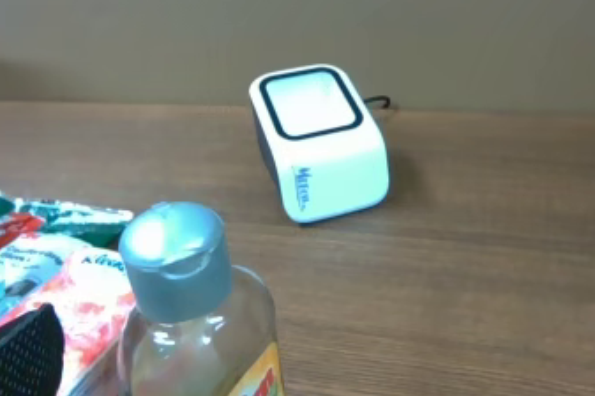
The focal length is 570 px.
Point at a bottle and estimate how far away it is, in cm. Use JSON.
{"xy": [200, 389], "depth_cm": 17.6}
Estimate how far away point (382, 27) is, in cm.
60.7
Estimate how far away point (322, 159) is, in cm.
43.9
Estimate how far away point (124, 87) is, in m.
0.715
